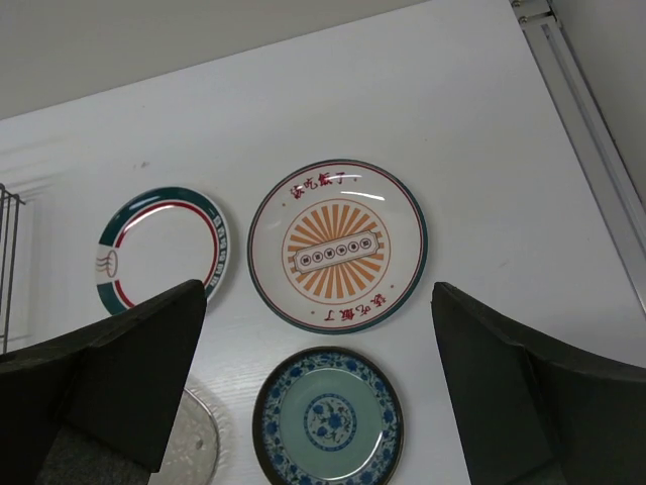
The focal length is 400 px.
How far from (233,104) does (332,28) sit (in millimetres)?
175

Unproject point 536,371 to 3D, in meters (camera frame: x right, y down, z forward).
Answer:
(0.038, 0.024, 0.073)

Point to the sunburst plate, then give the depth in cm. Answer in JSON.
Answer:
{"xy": [336, 246], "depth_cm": 45.3}

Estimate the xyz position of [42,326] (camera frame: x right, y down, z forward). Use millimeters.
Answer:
(-359, 108, 486)

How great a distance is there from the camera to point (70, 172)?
551 millimetres

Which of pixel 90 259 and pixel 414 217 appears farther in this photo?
pixel 90 259

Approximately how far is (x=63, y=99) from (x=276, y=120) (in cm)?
34.2

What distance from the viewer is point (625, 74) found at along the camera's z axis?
447 mm

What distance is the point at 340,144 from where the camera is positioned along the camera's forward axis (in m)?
0.493

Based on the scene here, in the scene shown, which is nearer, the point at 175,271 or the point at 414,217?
the point at 414,217

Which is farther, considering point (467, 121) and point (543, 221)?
point (467, 121)

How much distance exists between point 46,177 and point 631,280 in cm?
73.6

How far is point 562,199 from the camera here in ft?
1.407

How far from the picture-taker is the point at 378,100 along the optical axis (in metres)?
0.504

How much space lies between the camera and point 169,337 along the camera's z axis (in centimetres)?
11.7

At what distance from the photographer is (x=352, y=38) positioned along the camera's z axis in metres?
0.540

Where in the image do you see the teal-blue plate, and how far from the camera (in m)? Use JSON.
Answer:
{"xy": [326, 419], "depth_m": 0.399}

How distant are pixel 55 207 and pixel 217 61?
30.4 centimetres

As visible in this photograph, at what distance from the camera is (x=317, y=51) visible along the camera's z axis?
0.543 metres
